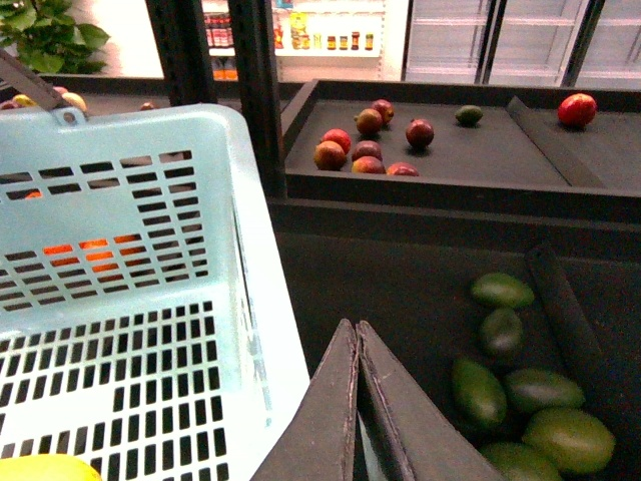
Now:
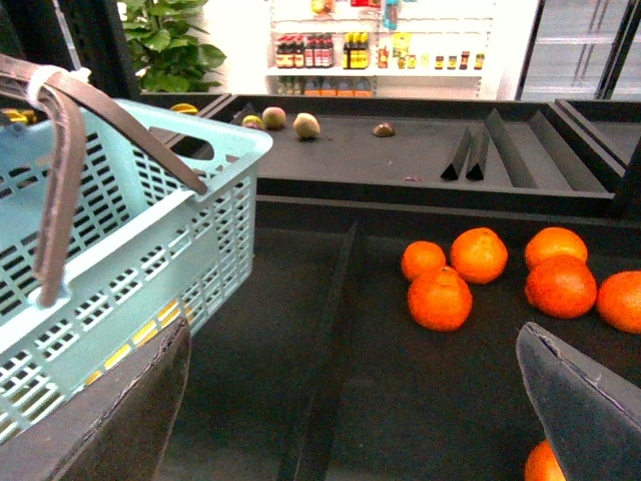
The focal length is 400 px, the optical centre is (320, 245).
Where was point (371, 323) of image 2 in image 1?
hidden
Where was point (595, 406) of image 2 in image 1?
on the gripper
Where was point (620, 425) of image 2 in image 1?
on the gripper
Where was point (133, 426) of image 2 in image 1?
on the gripper
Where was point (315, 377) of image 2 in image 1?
hidden
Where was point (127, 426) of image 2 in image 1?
on the gripper
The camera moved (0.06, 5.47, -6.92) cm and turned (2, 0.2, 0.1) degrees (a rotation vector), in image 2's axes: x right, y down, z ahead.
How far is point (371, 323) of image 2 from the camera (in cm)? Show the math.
Same point in image 1: hidden, so can't triangulate
Estimated depth ≈ 63.4 cm
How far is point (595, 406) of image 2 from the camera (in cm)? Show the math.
Same point in image 1: it moves with the camera, so can't triangulate
Estimated depth ≈ 7.5 cm
